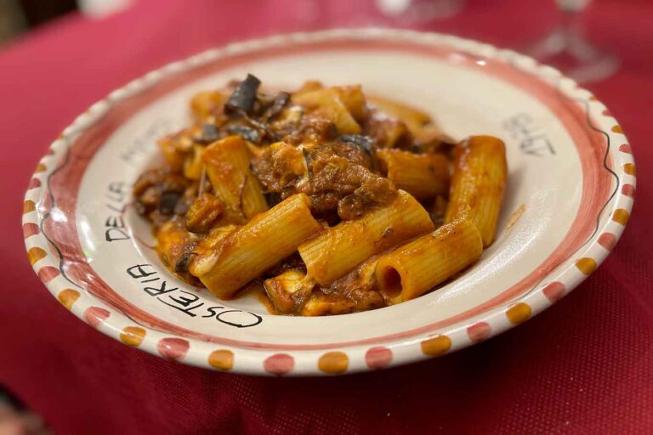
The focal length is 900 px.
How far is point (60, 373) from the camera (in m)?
0.405
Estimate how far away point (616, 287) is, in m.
0.348
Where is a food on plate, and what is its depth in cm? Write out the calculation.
Pixel: (320, 197)
Opposite edges: (133, 189), (498, 205)
Apparent size = √((498 - 133)² + (205 - 189)²) = 365 px
Real size ≈ 15.2 cm
Distance from the camera = focal length · real size / apparent size = 900 · 15.2 / 365 = 37.5 cm
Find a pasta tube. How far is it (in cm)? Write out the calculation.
Pixel: (363, 238)
Opposite edges: (307, 265), (423, 209)
Apparent size = √((423 - 307)² + (265 - 209)²) = 129 px
Real size ≈ 5.0 cm
Distance from the camera = focal length · real size / apparent size = 900 · 5.0 / 129 = 34.9 cm
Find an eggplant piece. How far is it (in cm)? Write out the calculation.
Pixel: (243, 96)
Opposite edges: (228, 114), (256, 77)
Apparent size = √((256 - 228)² + (114 - 77)²) = 46 px
Real size ≈ 2.1 cm
Distance from the camera = focal length · real size / apparent size = 900 · 2.1 / 46 = 41.1 cm
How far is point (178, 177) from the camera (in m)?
0.428
